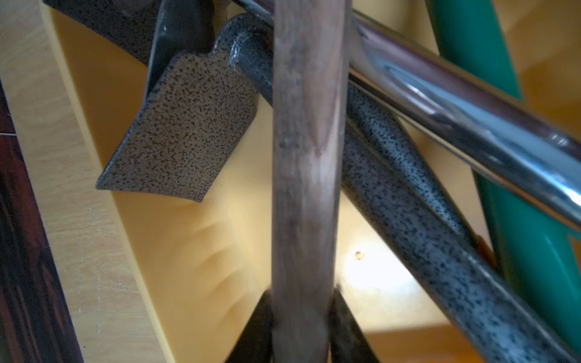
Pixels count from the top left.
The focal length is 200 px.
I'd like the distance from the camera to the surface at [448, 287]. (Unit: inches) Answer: about 2.8 in
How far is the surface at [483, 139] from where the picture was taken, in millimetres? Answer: about 67 mm
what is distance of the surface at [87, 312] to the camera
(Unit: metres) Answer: about 0.263 m
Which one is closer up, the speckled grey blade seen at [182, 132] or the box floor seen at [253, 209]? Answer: the speckled grey blade
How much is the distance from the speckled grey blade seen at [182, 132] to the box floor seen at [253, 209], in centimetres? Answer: about 7.7 cm
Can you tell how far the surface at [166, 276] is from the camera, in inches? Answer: about 5.2 in
